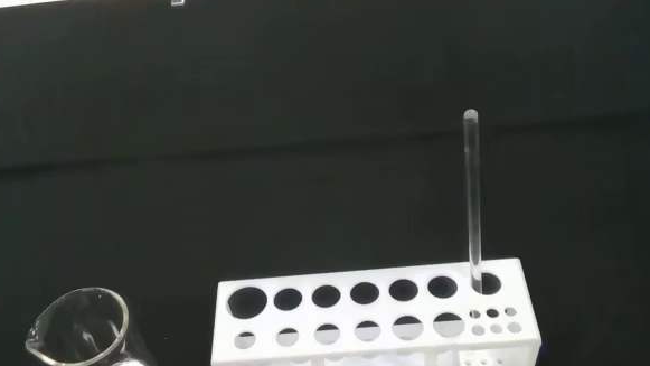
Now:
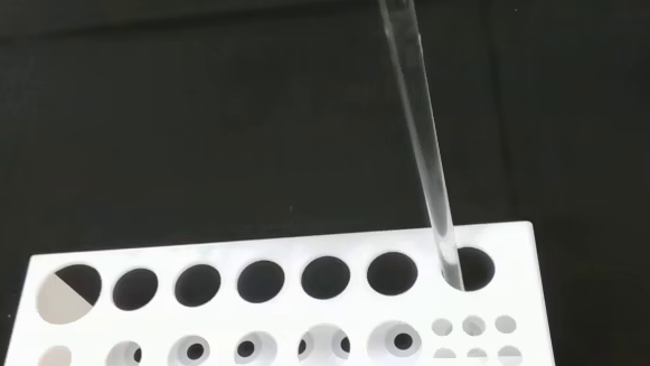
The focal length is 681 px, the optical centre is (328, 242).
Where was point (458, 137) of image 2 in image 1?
[461, 222]
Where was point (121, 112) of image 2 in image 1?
[229, 206]
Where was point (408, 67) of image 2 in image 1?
[472, 166]
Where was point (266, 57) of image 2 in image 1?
[327, 171]
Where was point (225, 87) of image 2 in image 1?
[300, 191]
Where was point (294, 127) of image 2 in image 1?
[351, 215]
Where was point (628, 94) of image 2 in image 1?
[567, 196]
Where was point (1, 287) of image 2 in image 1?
[158, 319]
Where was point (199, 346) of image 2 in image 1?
hidden
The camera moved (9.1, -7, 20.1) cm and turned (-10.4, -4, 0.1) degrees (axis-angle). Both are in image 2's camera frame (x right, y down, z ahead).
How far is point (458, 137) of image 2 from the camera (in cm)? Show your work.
Match in image 1: (461, 222)
Lens distortion: small
Without the rotation = (461, 222) rotated by (10.4, 4, -0.1) degrees = (515, 94)
Parallax in x = 515 − 458 = 57 px
Pixels from centre = 515 − 328 = 187 px
Depth = (focal length × move right − pixels from centre × move ahead) ÷ parallax = (681 × 9.1 − 187 × 20.1) ÷ 57 = (6197.1 − 3758.7) ÷ 57 = 2438.4 ÷ 57 = 42.8 cm
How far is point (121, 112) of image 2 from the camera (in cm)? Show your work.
Match in image 1: (229, 206)
Lens distortion: small
Without the rotation = (229, 206) rotated by (10.4, 4, -0.1) degrees = (275, 80)
Parallax in x = 275 − 121 = 154 px
Pixels from centre = 275 − 328 = -53 px
Depth = (focal length × move right − pixels from centre × move ahead) ÷ parallax = (681 × 9.1 − (-53) × 20.1) ÷ 154 = (6197.1 − (-1065.3)) ÷ 154 = 7262.4 ÷ 154 = 47.2 cm
